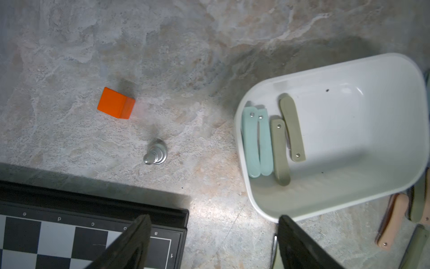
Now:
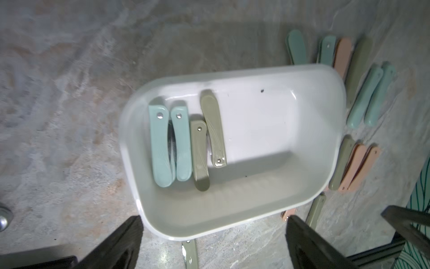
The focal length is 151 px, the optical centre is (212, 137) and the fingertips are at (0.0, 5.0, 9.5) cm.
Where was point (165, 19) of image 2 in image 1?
[310, 40]
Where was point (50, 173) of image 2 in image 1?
[203, 129]
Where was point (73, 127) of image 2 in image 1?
[229, 99]
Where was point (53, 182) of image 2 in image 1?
[201, 137]
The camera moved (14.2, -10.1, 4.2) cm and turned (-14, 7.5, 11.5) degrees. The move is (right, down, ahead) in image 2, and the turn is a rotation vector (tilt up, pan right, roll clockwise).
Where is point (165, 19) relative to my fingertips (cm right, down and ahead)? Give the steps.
In image 1: (310, 40)
Lens distortion: small
Corrected for the turn = (310, 40) rotated by (14, -7.5, -11.5) degrees = (275, -33)
Shift in x = 275 − 165 = 110 px
Pixels from centre = 275 − 212 = 63 px
Depth = (focal length × move right − pixels from centre × move ahead) ÷ shift = (151 × 14.2 − 63 × 4.2) ÷ 110 = (2144.2 − 264.6) ÷ 110 = 1879.6 ÷ 110 = 17.1 cm
Right of the camera ≈ -5.3 cm
Down from the camera ≈ -12.5 cm
From the fingertips = (right, down, depth) − fingertips = (-5.3, -12.5, 17.1) − (0.0, 5.0, 9.5) = (-5.3, -17.5, 7.6) cm
Between the fingers? no
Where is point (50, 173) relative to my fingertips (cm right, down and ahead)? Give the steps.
In image 1: (203, 129)
Lens distortion: small
Corrected for the turn = (203, 129) rotated by (14, -7.5, -11.5) degrees = (177, 95)
Shift in x = 177 − 50 = 127 px
Pixels from centre = 177 − 212 = -35 px
Depth = (focal length × move right − pixels from centre × move ahead) ÷ shift = (151 × 14.2 − (-35) × 4.2) ÷ 127 = (2144.2 − (-147)) ÷ 127 = 2291.2 ÷ 127 = 18.0 cm
Right of the camera ≈ -19.4 cm
Down from the camera ≈ 4.0 cm
From the fingertips = (right, down, depth) − fingertips = (-19.4, 4.0, 18.0) − (0.0, 5.0, 9.5) = (-19.4, -1.0, 8.5) cm
Between the fingers? no
